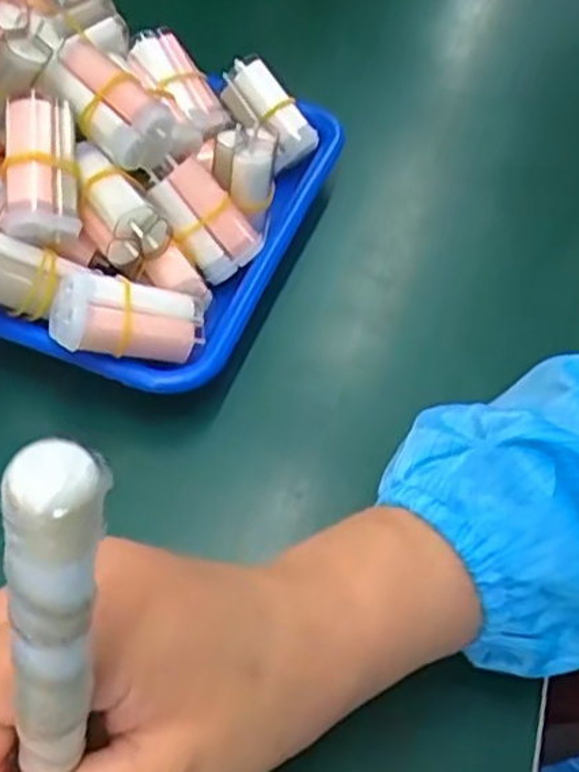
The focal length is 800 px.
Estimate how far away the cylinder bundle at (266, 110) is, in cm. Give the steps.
Edge pixels: (233, 61), (306, 156)
True size: about 7.3 cm
Size in pixels = sqrt((306 - 233)^2 + (156 - 61)^2) = 120 px
Distance = focal length * true size / size in pixels = 800 * 7.3 / 120 = 48.7 cm
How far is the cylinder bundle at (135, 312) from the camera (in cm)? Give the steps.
Edge pixels: (51, 308), (201, 327)
True size: about 7.0 cm
Size in pixels = sqrt((201 - 51)^2 + (327 - 308)^2) = 151 px
Distance = focal length * true size / size in pixels = 800 * 7.0 / 151 = 37.1 cm
